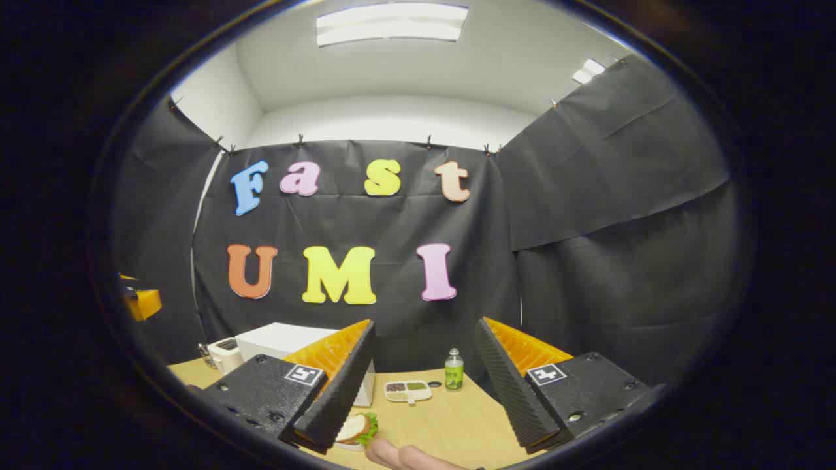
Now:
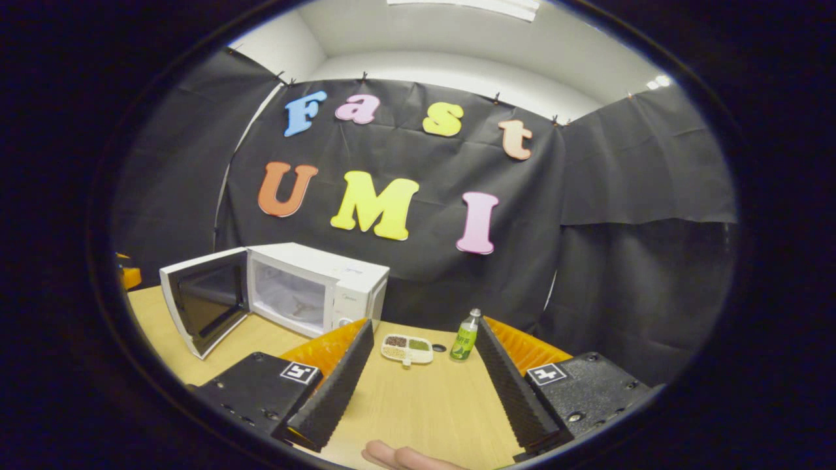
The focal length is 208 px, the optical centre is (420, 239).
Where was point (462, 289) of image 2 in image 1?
[438, 333]
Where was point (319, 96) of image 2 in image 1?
[260, 167]
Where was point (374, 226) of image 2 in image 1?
[344, 296]
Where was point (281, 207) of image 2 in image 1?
[253, 289]
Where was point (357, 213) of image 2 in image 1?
[324, 286]
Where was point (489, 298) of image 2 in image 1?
[464, 335]
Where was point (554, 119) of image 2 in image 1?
[485, 148]
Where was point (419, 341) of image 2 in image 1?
[415, 383]
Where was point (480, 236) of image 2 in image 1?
[441, 283]
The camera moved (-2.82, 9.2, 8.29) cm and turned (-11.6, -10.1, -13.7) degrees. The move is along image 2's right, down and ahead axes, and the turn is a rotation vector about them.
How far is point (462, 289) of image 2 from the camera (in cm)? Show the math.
In image 1: (438, 333)
Lens distortion: too large to triangulate
Estimated depth ≈ 86.9 cm
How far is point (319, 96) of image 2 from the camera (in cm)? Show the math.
In image 1: (260, 167)
Lens distortion: too large to triangulate
Estimated depth ≈ 74.6 cm
